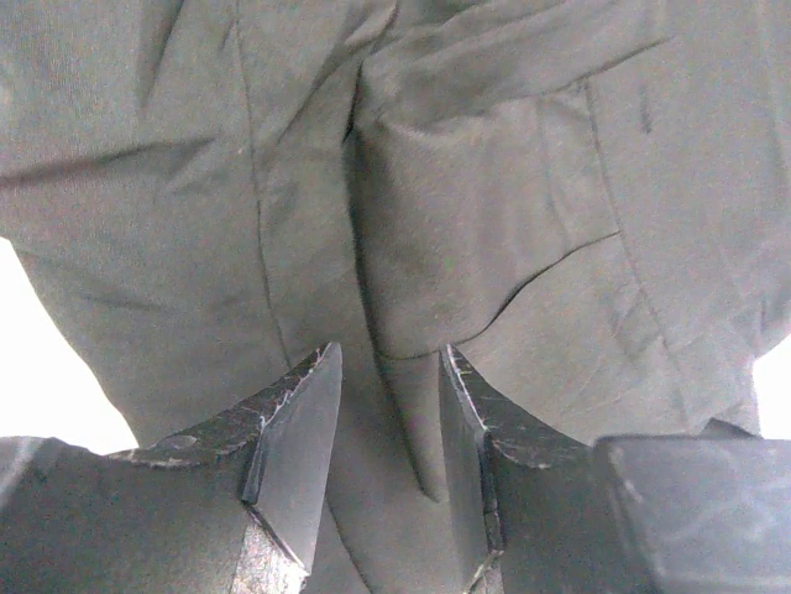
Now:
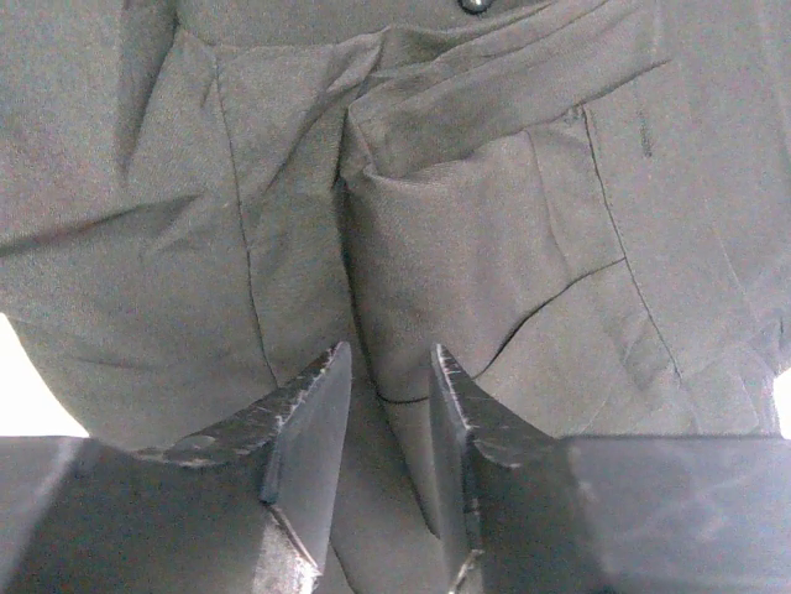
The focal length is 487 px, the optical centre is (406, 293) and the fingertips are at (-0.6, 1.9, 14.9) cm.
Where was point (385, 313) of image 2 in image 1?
[391, 267]
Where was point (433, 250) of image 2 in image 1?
[441, 205]
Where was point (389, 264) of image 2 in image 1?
[398, 214]
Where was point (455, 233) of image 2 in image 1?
[462, 190]
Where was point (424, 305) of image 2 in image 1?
[429, 259]
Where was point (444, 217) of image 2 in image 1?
[453, 173]
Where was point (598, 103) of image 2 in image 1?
[601, 77]
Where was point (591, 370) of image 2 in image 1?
[584, 339]
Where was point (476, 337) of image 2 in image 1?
[477, 296]
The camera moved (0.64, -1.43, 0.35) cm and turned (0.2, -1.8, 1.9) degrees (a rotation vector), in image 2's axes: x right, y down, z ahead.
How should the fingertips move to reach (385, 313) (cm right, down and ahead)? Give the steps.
In image 1: (391, 267)
Lens distortion: small
With the camera's turn undone = (391, 267) rotated by (-0.2, 1.8, -1.9) degrees = (405, 269)
Disparity in y = 269 − 313 = -44 px
Pixels from centre = 269 − 293 = -24 px
Depth = (focal length × move down − pixels from centre × move ahead) ÷ disparity = (487 × (-1.43) − (-24) × 0.35) ÷ (-44) = (-696.41 − (-8.4)) ÷ (-44) = -688.01 ÷ (-44) = 15.6 cm
Right of the camera = (x − centre x) × depth ÷ focal length = (385 − 406) × 15.6 ÷ 487 = -0.7 cm
Down from the camera = (y − centre y) × depth ÷ focal length = (313 − 293) × 15.6 ÷ 487 = 0.6 cm
From the fingertips = (right, down, depth) − fingertips = (-0.7, 0.6, 15.6) − (-0.6, 1.9, 14.9) = (-0.1, -1.3, 0.7) cm
If I closed now, would that point be between the fingertips? maybe
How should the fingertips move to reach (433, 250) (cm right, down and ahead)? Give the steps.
In image 1: (441, 205)
Lens distortion: small
With the camera's turn undone = (441, 205) rotated by (-0.2, 1.8, -1.9) degrees = (453, 205)
Disparity in y = 205 − 250 = -45 px
Pixels from centre = 205 − 293 = -88 px
Depth = (focal length × move down − pixels from centre × move ahead) ÷ disparity = (487 × (-1.43) − (-88) × 0.35) ÷ (-45) = (-696.41 − (-30.8)) ÷ (-45) = -665.61 ÷ (-45) = 14.8 cm
Right of the camera = (x − centre x) × depth ÷ focal length = (433 − 406) × 14.8 ÷ 487 = 0.8 cm
Down from the camera = (y − centre y) × depth ÷ focal length = (250 − 293) × 14.8 ÷ 487 = -1.3 cm
From the fingertips = (right, down, depth) − fingertips = (0.8, -1.3, 14.8) − (-0.6, 1.9, 14.9) = (1.4, -3.2, -0.1) cm
If I closed now, would that point be between the fingertips? no
